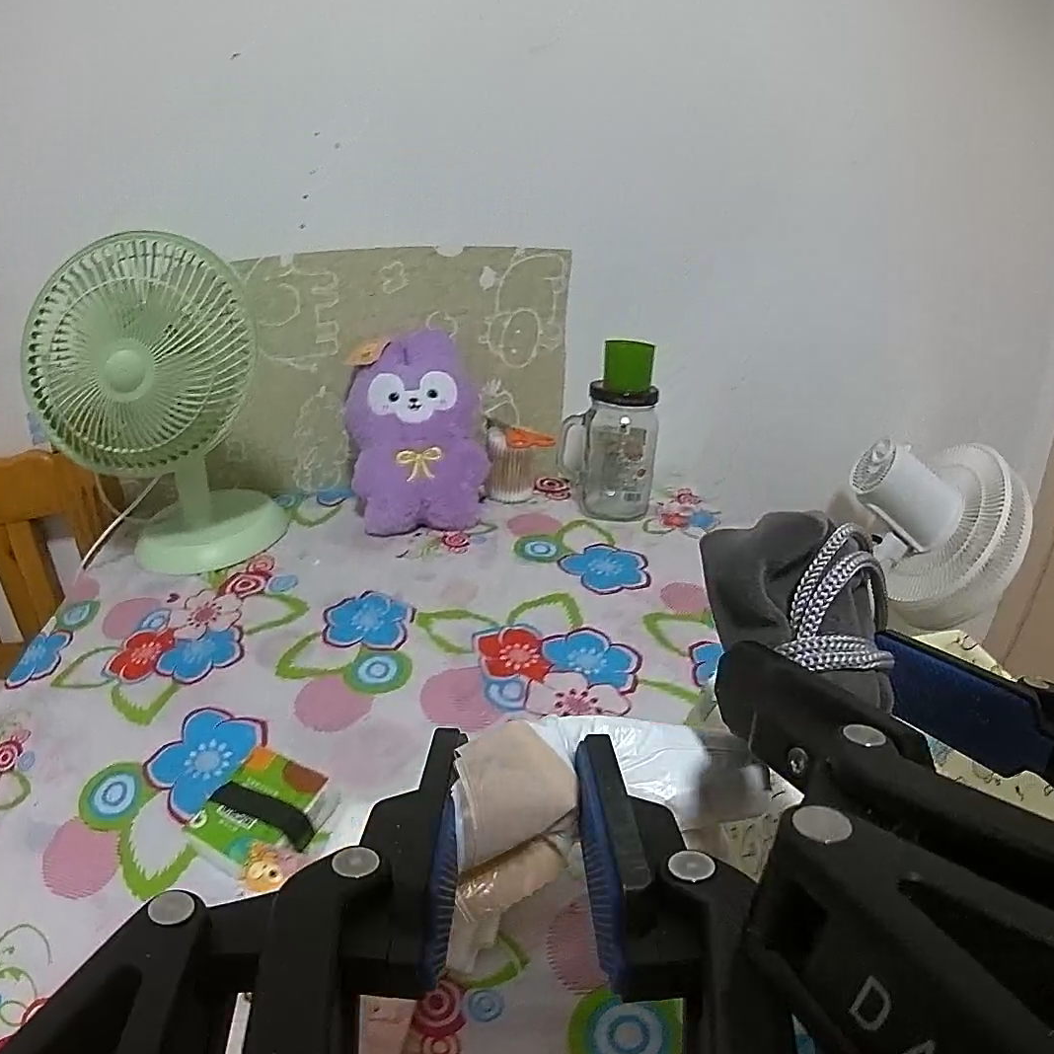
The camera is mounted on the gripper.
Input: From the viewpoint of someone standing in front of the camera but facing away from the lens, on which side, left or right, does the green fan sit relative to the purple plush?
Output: left
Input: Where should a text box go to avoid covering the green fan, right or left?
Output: right
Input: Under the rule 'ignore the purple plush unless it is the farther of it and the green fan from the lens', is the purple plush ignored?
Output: no
